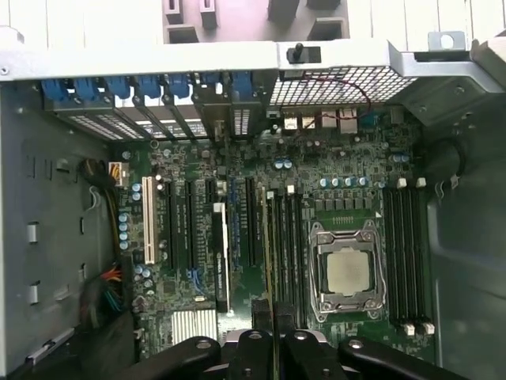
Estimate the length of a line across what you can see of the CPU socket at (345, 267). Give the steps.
Real size ≈ 8.2 cm
Endpoints: (342, 231), (350, 311)
Apparent size = √((350 − 342)² + (311 − 231)²) = 80 px
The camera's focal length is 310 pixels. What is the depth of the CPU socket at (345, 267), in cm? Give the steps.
Depth = focal length × real size ÷ apparent size = 310 × 8.2 ÷ 80 = 31.8 cm
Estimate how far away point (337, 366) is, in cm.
9.1
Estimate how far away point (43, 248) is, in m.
0.21
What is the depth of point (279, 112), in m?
0.30
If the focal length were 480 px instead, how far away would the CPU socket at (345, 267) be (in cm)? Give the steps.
Depth = focal length × real size ÷ apparent size = 480 × 8.2 ÷ 80 = 49.2 cm
